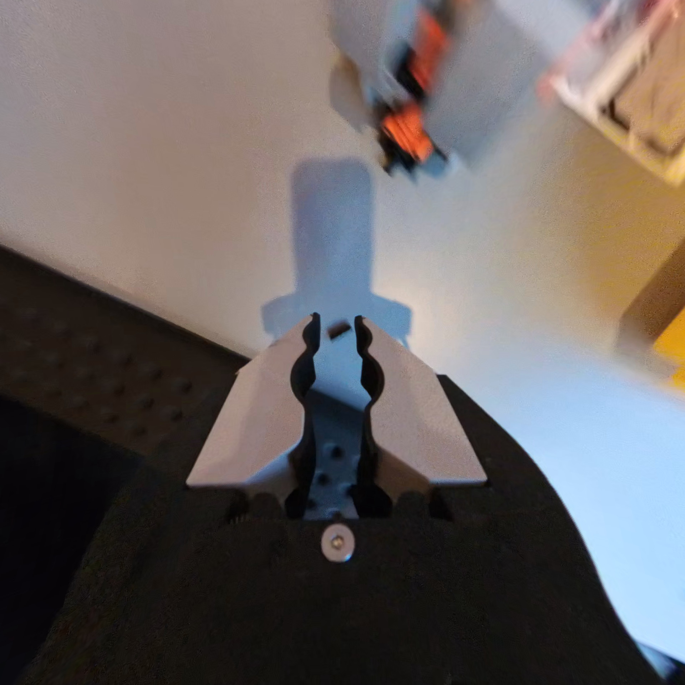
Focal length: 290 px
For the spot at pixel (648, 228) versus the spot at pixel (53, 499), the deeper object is the spot at pixel (53, 499).
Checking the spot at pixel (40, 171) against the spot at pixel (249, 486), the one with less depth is the spot at pixel (249, 486).
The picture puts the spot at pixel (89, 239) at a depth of 192 millimeters.
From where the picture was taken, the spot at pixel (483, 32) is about 61 millimeters away.
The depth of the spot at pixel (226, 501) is 60 millimeters.
